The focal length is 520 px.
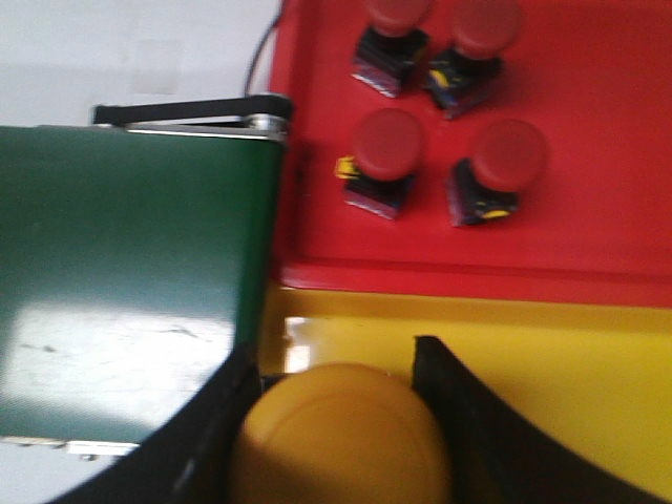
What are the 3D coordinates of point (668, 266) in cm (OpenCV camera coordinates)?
(20.3, 1.6, 31.5)

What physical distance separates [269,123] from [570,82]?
0.689ft

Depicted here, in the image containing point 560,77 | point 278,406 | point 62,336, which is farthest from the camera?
point 560,77

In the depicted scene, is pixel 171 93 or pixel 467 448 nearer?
pixel 467 448

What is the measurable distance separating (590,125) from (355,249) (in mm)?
174

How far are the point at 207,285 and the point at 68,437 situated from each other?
9.0 centimetres

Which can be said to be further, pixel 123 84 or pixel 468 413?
pixel 123 84

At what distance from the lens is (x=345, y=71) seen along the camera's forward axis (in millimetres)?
346

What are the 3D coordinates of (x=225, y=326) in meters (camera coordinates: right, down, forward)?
(-0.051, 0.040, 0.244)

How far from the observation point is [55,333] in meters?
0.244

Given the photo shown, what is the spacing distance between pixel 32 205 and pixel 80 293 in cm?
5.2

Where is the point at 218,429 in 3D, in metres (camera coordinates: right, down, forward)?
(-0.017, 0.029, 0.079)

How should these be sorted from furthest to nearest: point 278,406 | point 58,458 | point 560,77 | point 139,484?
point 560,77
point 58,458
point 278,406
point 139,484

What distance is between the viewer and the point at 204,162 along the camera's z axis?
260 millimetres

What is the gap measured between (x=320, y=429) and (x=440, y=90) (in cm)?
26.5

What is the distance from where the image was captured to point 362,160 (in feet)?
0.829

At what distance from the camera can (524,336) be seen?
306 mm

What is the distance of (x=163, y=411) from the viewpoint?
0.774 feet

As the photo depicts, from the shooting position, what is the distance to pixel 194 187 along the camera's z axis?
10.16 inches

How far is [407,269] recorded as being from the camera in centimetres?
29.0

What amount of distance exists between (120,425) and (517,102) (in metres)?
0.297

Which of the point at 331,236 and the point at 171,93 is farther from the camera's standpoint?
the point at 171,93

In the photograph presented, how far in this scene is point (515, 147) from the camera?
9.93 inches
